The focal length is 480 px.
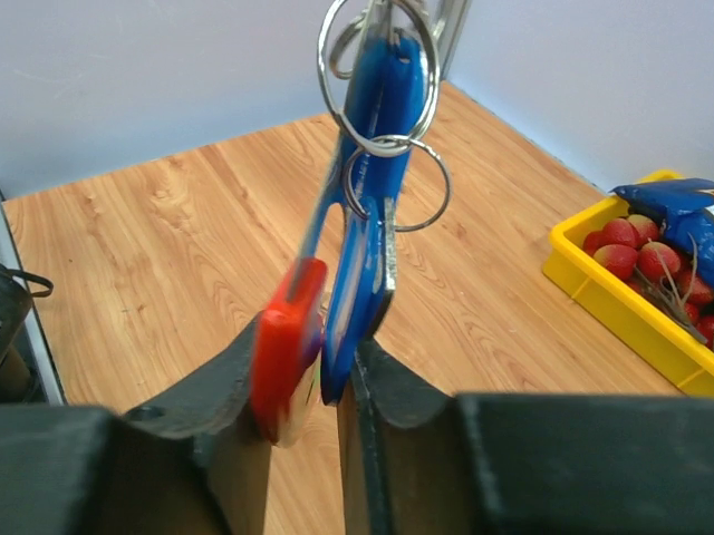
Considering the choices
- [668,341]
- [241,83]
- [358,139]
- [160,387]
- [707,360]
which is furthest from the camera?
[241,83]

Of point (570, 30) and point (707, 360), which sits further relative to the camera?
point (570, 30)

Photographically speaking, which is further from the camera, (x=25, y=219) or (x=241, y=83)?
(x=241, y=83)

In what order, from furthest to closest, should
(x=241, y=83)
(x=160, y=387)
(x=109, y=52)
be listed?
1. (x=241, y=83)
2. (x=109, y=52)
3. (x=160, y=387)

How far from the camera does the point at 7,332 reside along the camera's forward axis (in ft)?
0.960

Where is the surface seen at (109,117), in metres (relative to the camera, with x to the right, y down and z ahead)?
(-0.315, -0.192, 0.576)

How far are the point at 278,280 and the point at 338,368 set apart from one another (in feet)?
1.303

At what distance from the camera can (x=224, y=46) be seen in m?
0.608

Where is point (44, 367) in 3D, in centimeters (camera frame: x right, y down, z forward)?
(-27.6, 8.8, 39.4)

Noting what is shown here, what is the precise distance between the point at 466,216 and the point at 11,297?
0.500 meters

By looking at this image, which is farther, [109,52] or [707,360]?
[109,52]

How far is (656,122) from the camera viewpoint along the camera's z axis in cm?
65.0

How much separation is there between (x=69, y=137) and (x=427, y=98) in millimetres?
600

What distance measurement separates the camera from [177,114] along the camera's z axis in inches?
24.89

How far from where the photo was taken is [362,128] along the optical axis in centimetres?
11.3

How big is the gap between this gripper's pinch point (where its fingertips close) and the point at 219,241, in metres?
0.405

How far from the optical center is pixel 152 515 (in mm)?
44

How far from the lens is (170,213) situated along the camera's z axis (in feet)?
1.773

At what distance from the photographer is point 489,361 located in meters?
0.488

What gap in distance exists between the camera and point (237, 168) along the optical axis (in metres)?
0.611

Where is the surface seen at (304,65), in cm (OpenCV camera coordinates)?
(-8.0, -30.1, 70.4)

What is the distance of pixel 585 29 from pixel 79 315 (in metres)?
0.720

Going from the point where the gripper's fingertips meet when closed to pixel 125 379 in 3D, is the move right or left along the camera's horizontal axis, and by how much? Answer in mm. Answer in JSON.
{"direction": "left", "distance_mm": 184}

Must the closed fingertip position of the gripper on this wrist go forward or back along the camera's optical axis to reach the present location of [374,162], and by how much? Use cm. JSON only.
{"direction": "back", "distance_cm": 3.3}

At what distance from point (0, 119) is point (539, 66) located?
28.64 inches

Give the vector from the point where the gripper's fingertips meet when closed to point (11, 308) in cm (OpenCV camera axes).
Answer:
(-21.1, 1.0, 15.0)

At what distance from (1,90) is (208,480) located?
0.607 m
